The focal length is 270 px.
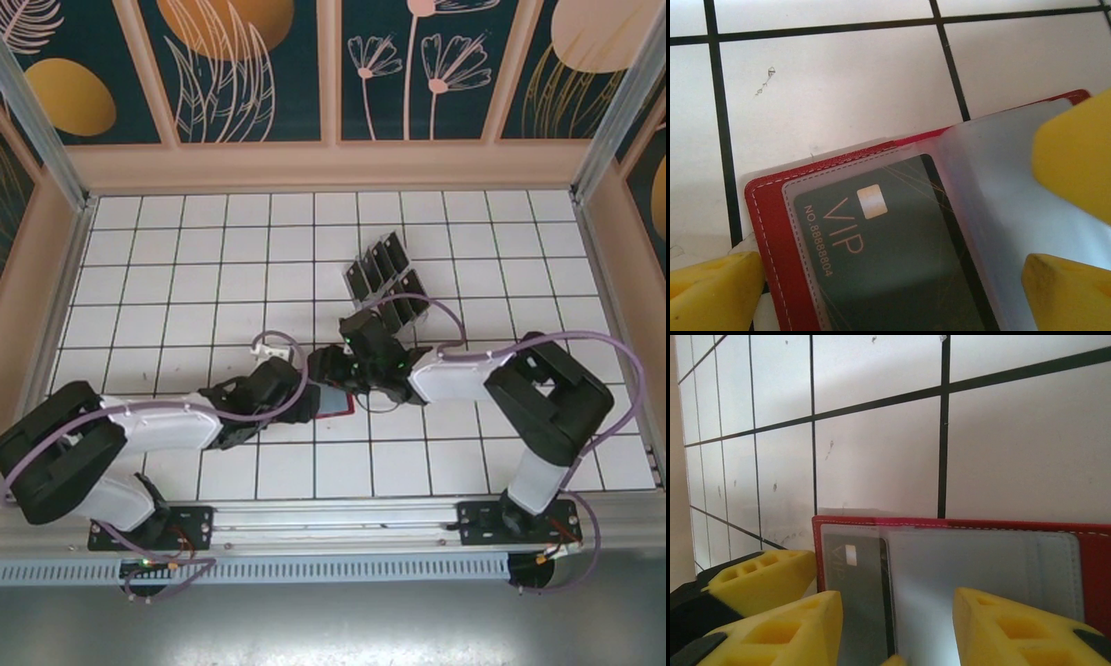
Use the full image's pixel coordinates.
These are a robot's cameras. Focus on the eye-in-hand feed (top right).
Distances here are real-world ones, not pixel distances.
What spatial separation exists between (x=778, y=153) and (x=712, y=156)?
0.02 metres

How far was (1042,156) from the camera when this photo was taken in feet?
0.22

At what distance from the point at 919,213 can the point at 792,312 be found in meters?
0.05

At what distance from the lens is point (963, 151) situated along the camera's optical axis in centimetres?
10.6

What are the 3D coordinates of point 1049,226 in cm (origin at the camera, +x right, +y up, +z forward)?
(6.2, -2.3, 10.5)

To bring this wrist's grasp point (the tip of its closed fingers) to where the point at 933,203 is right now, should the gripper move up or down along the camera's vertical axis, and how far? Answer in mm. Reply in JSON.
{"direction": "up", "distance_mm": 21}

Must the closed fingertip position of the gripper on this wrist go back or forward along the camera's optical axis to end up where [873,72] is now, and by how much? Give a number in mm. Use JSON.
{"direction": "forward", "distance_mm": 26}

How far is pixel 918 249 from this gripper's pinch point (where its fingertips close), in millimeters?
11

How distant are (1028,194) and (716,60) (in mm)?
135

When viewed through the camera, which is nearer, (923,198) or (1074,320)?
(1074,320)

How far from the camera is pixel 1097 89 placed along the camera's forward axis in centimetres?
13.9

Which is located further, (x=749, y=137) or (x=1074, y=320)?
(x=749, y=137)

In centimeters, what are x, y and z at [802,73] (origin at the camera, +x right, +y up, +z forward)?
(-3.6, 3.9, 11.4)

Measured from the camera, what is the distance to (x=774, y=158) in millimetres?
105

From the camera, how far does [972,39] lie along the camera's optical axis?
13.2 centimetres

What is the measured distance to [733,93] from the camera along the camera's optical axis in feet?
0.35

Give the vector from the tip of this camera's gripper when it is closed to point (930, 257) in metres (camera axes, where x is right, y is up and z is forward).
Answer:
(0.013, 0.003, 0.002)

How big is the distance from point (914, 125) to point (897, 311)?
0.07 meters

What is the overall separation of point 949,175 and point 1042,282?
0.151 feet

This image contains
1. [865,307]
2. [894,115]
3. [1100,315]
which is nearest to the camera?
[1100,315]

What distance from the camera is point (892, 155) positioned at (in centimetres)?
10.4

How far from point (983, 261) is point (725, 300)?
0.276ft

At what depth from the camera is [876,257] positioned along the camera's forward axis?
0.09 meters

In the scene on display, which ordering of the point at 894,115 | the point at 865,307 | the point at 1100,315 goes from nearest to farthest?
1. the point at 1100,315
2. the point at 865,307
3. the point at 894,115

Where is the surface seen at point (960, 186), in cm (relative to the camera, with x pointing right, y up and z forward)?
(2.7, -0.7, 10.5)

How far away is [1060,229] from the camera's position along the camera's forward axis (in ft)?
0.35

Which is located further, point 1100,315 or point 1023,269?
point 1023,269
